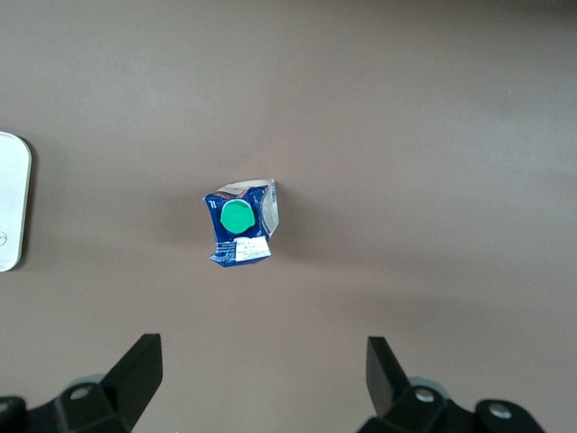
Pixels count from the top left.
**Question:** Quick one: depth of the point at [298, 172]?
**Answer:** It's about 53.6 cm away.

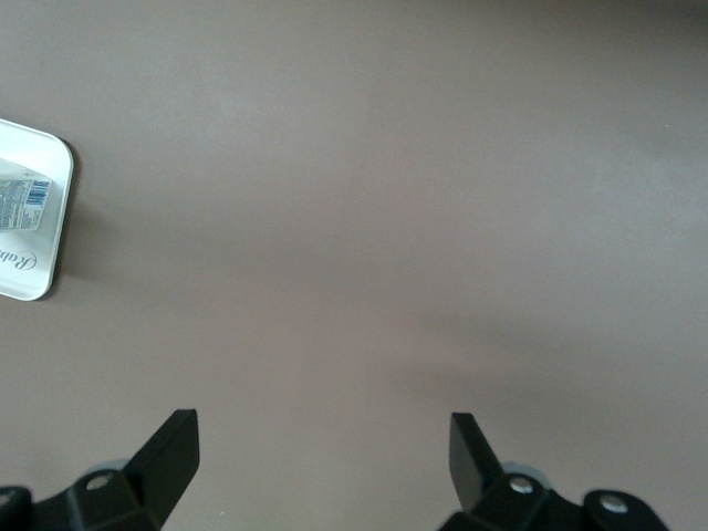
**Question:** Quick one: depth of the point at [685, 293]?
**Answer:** It's about 53.6 cm away.

